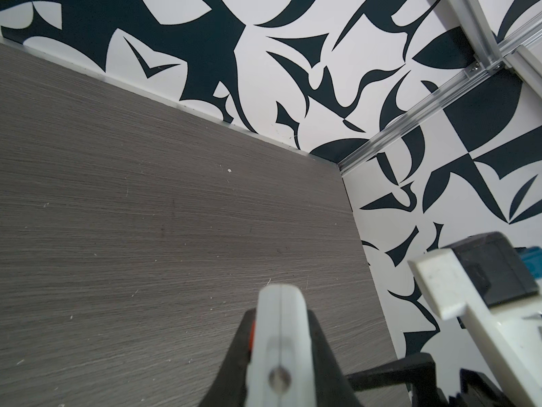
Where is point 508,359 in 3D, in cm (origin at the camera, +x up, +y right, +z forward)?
(-6.6, 10.8, 10.2)

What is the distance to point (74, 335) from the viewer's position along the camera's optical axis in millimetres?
247

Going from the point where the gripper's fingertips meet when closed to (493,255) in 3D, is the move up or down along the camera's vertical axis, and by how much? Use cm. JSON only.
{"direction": "up", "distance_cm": 2.3}

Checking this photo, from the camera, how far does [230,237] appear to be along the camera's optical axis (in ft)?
1.306

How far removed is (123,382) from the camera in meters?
0.255

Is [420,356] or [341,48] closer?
[420,356]

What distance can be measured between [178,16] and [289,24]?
18.0 centimetres

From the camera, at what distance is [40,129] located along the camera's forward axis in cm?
29.9

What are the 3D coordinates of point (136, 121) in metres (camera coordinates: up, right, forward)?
(0.128, -0.223, 0.380)

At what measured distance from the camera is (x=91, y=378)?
24.3cm

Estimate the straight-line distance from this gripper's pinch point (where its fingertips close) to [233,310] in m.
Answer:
0.282

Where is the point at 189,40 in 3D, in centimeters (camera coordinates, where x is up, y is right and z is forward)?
(25.7, -13.8, 37.8)

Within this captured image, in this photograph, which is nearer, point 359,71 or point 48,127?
point 48,127

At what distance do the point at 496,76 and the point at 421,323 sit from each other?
554 mm

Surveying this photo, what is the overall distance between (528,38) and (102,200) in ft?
2.658

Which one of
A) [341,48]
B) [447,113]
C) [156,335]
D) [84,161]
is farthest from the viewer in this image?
[447,113]

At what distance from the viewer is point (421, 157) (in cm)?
58.6

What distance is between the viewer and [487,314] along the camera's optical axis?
109 millimetres

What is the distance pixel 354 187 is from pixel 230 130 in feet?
1.466

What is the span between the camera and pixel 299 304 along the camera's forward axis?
68 millimetres

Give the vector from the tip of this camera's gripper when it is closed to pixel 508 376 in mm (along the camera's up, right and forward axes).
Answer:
(-30, 111, 12)

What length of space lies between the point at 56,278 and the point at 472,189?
2.395ft

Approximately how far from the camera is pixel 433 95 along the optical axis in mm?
556

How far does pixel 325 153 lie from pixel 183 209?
484 mm

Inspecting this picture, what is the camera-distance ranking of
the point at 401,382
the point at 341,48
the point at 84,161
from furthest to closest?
the point at 341,48, the point at 84,161, the point at 401,382

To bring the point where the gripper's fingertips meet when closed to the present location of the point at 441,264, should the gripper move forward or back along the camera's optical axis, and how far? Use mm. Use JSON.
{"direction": "forward", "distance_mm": 24}

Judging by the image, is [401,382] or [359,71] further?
[359,71]
